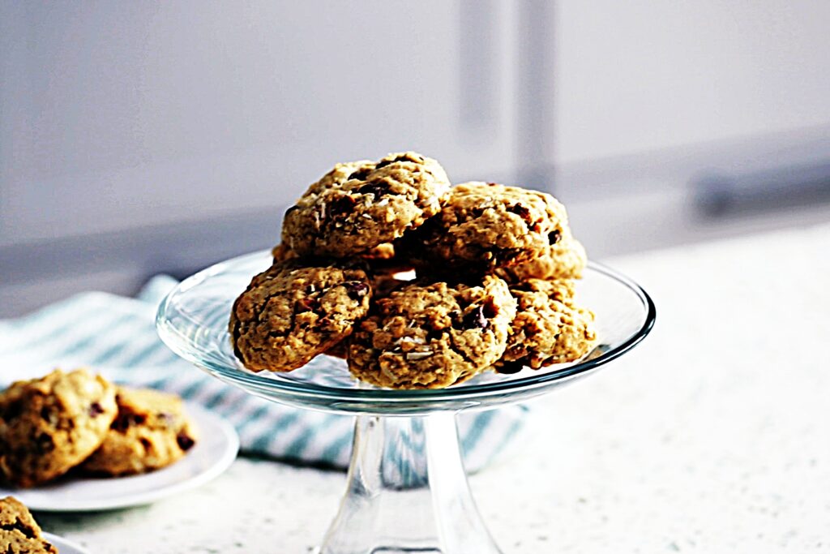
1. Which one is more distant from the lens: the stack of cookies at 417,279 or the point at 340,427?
point at 340,427
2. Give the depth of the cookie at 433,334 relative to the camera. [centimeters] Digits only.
74.4
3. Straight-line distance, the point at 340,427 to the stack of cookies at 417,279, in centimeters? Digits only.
23.2
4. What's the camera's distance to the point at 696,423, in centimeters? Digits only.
101.7
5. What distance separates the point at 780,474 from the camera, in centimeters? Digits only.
95.0
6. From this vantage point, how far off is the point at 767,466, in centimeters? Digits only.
96.1
